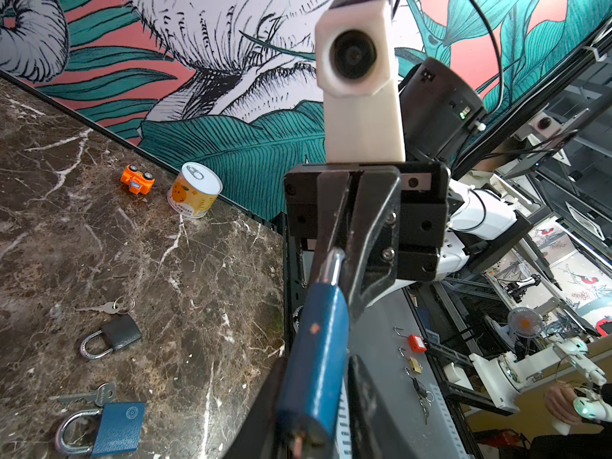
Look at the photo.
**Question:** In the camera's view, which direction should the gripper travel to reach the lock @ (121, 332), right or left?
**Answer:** left

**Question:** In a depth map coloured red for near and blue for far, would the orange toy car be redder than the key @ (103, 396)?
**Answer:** no

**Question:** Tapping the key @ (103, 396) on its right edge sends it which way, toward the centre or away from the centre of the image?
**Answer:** away from the centre

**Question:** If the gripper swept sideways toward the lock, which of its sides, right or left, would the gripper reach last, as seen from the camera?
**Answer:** left

